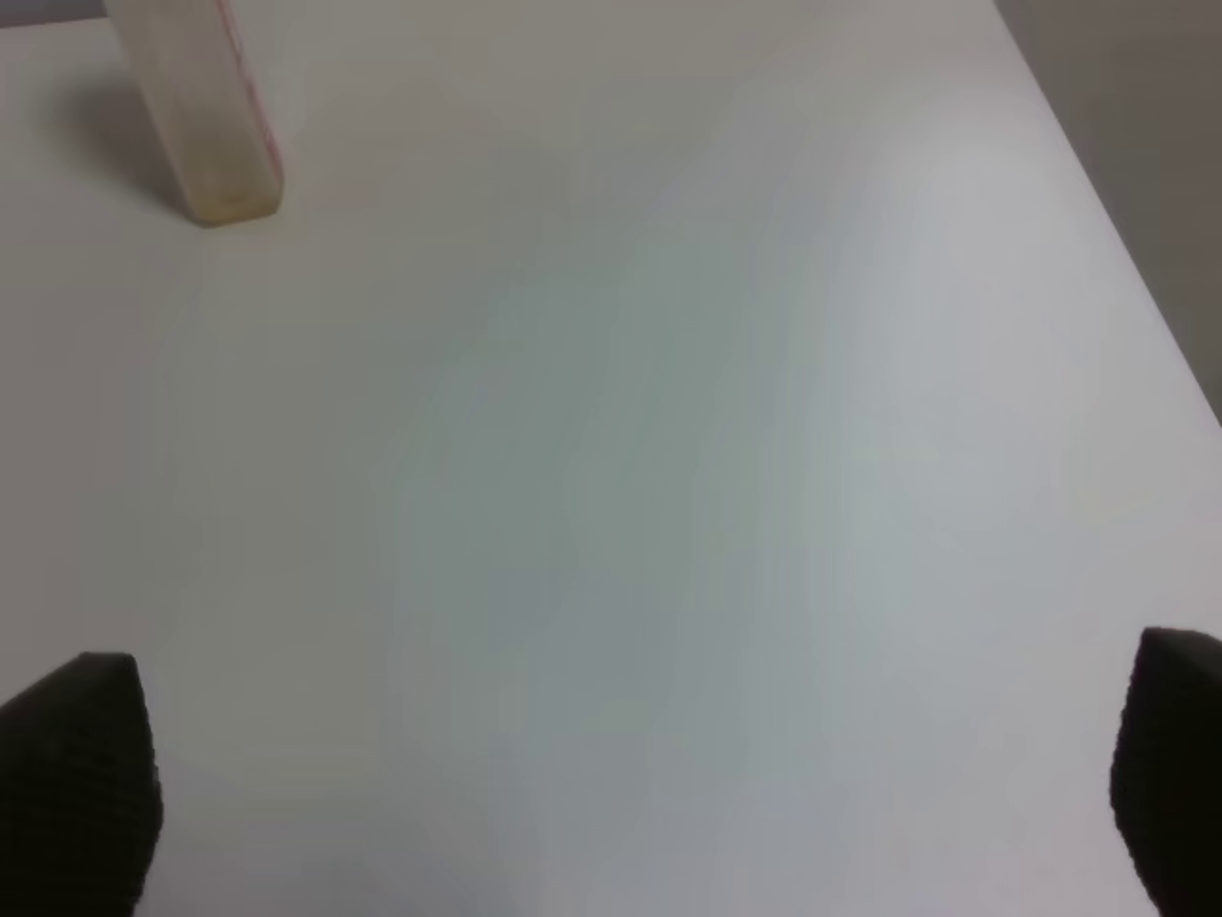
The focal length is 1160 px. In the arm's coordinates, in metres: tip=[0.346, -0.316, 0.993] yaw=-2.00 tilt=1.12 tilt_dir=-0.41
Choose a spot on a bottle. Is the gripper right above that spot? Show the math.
Bottle: at (201, 115)
Spot straight below the gripper: below the image
Gap right in the image ≈ -0.157 m
Gap up in the image ≈ 0.350 m
Image right, in the arm's axes = (cos(yaw), sin(yaw)) = (cos(-2.00), sin(-2.00)) = (-0.416, -0.909)
Image up, in the arm's axes = (-sin(yaw), cos(yaw)) = (0.909, -0.416)
Move = gap right × image right + gap up × image up = -0.157 × (-0.416, -0.909) + 0.350 × (0.909, -0.416) = (0.383, -0.003) m
Target = tip + move = (0.346, -0.316) + (0.383, -0.003) = (0.729, -0.319) m
Length of the move = √(0.383² + (-0.003)²) = 0.383 m
Lined up (within 0.02 m)? 0.383 ≥ 0.02, so no
